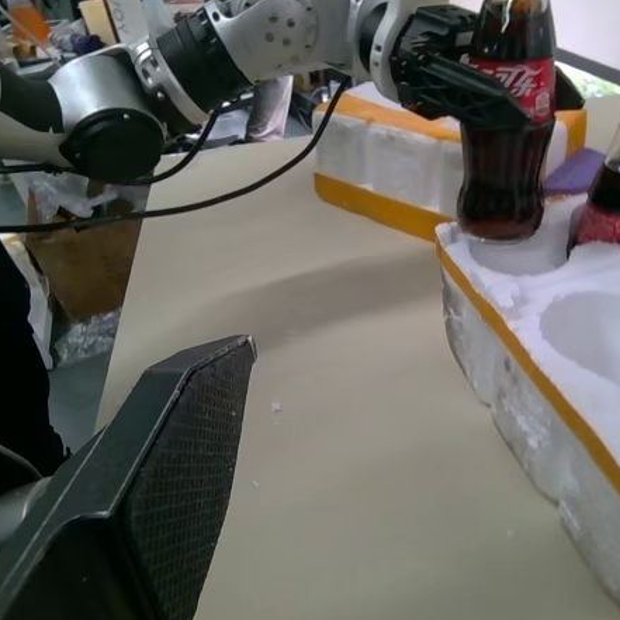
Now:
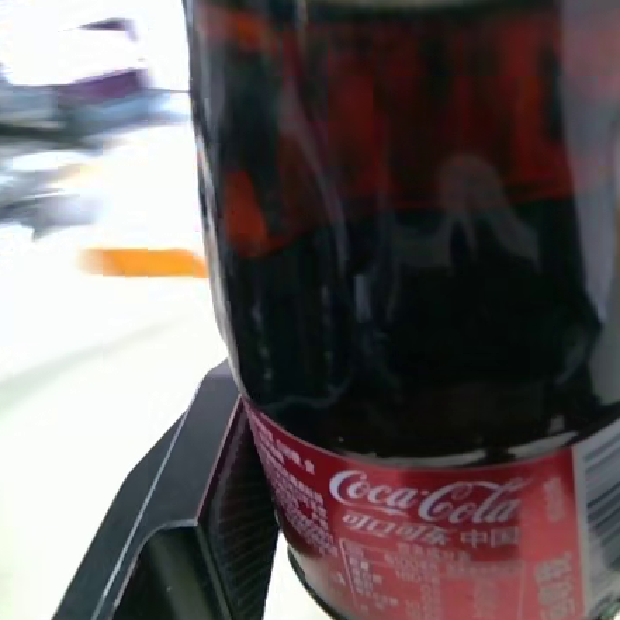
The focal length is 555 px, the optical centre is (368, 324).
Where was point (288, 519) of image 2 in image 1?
on the gripper
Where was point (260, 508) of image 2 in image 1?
on the gripper
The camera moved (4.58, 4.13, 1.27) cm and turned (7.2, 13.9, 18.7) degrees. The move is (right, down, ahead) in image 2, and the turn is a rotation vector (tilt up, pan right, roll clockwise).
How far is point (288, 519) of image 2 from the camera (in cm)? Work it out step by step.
Match in image 1: it moves with the camera, so can't triangulate
Depth ~ 6.4 cm
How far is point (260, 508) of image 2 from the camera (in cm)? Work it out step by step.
Match in image 1: it moves with the camera, so can't triangulate
Depth ~ 6.9 cm
